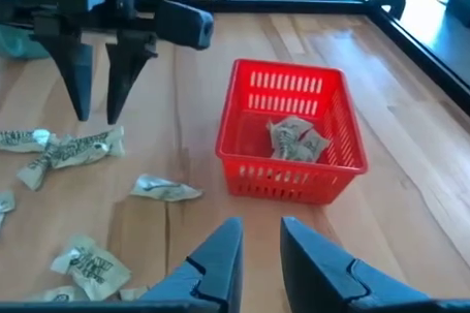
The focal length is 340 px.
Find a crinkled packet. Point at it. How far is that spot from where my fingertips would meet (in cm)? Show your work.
Where the fingertips would meet: pixel (269, 235), depth ≈ 10.9 cm
Crinkled packet: pixel (86, 261), depth ≈ 23.5 cm
Forward = object depth - fingertip depth = 23.5 - 10.9 = 12.6 cm
Right of the fingertips ≈ -11.6 cm
Down from the fingertips ≈ 4.0 cm
Total distance = sqrt(forward^2 + right^2 + down^2) = sqrt(12.6^2 + (-11.6)^2 + 4.0^2) = 17.6 cm
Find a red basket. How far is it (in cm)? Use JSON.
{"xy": [276, 90], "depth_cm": 36.0}
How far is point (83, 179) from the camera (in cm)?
29.6
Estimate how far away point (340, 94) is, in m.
0.330
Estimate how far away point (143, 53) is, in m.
0.292
